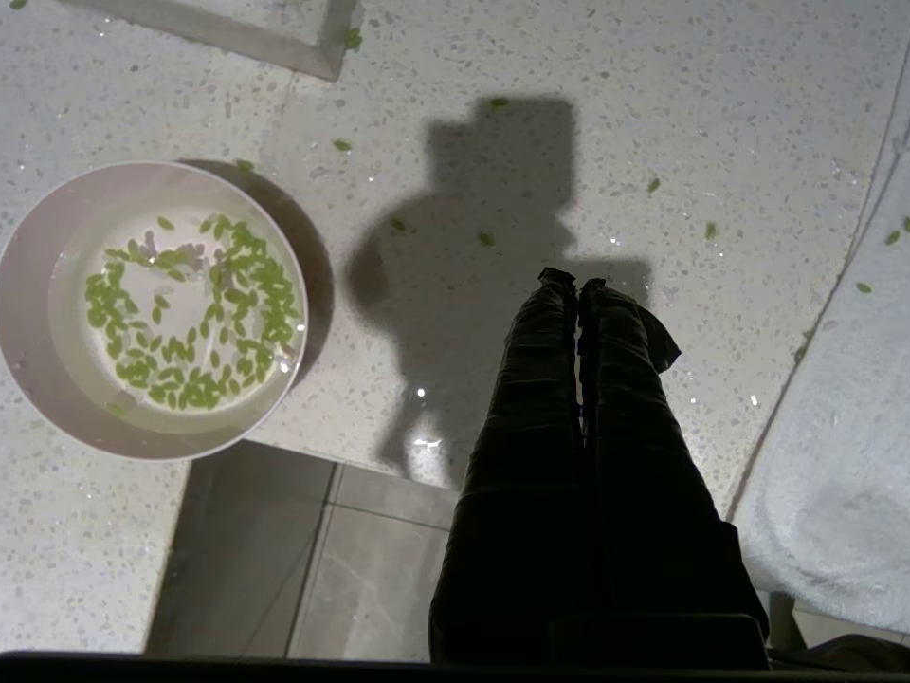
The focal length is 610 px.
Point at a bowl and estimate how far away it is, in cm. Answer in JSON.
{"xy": [151, 304], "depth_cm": 28.7}
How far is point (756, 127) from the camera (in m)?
0.329
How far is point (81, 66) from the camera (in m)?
0.291
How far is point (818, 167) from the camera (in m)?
0.333
